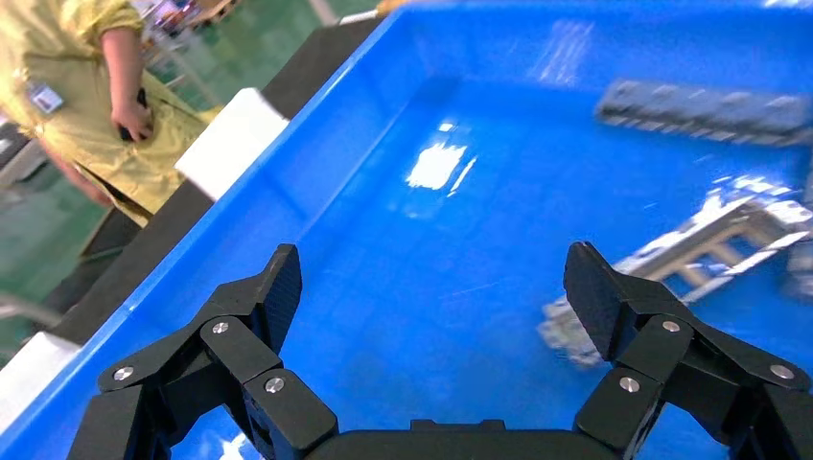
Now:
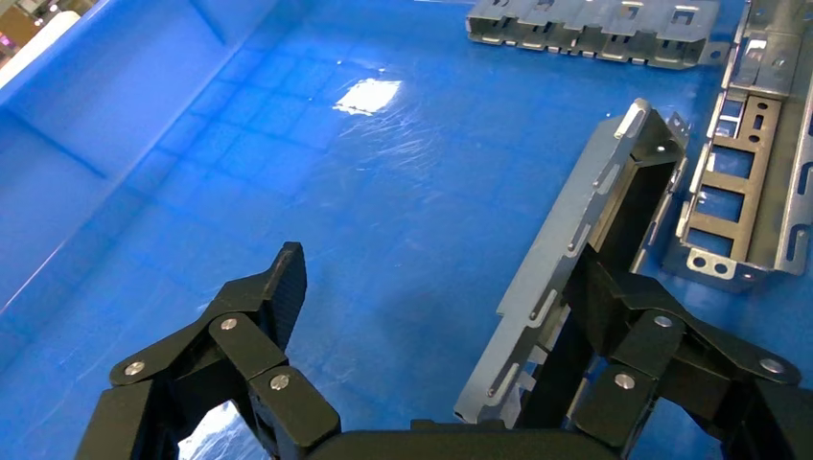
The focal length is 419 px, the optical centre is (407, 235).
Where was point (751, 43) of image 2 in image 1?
out of view
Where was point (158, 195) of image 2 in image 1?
[349, 232]
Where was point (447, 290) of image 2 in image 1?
hidden
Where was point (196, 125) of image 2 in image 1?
[370, 179]
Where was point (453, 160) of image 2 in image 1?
[597, 212]
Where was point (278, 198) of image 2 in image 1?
[454, 237]
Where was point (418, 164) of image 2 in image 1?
[568, 214]
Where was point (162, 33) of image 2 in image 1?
[351, 110]
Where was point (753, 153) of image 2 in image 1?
out of view
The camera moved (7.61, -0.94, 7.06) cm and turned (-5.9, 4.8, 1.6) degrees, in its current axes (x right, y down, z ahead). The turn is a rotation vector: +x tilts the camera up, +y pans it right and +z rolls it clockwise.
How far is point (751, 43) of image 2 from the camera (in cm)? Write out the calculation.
Match in image 1: out of view, so can't triangulate
Depth by eye ≈ 18.3 cm
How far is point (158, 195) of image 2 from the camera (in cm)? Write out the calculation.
Match in image 1: (349, 232)
Lens distortion: small
Without the rotation = (349, 232) rotated by (5.9, -4.8, -1.6) degrees = (312, 190)
Shift in x = 312 - 158 = 154 px
Pixels from centre = 312 - 407 = -95 px
Depth = (focal length * move right - pixels from centre * move ahead) / shift = (419 * 7.61 - (-95) * 7.06) / 154 = (3188.59 - (-670.7)) / 154 = 3859.29 / 154 = 25.1 cm
